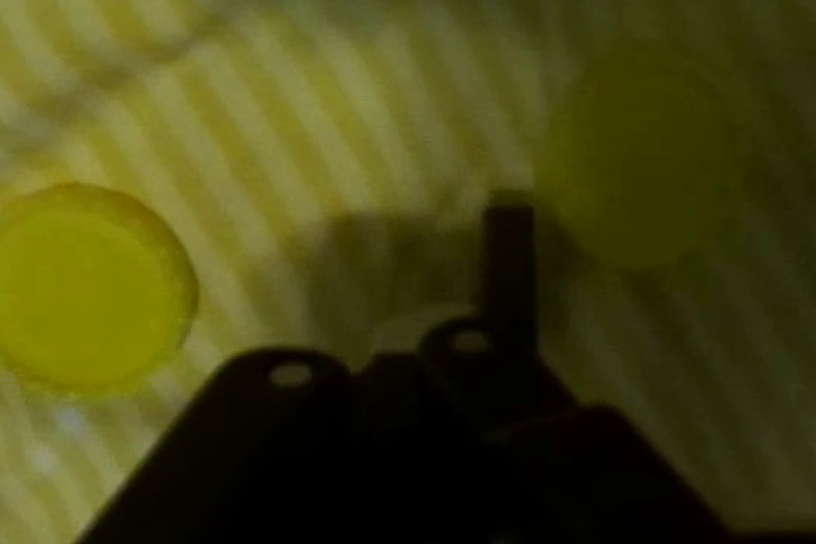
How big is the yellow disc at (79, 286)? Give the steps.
True size ~ 3.2 cm
Edges: (2, 209), (157, 364)
Size in the image = sqrt((157 - 2)**2 + (364 - 209)**2) = 219 px
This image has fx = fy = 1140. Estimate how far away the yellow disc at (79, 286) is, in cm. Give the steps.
Depth = focal length * true size / size in the image = 1140 * 3.2 / 219 = 16.7 cm
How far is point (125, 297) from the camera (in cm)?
16.7
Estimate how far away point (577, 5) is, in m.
0.157
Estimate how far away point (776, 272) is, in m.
0.170
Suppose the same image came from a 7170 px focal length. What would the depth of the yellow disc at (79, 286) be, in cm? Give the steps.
Depth = focal length * true size / size in the image = 7170 * 3.2 / 219 = 104.8 cm
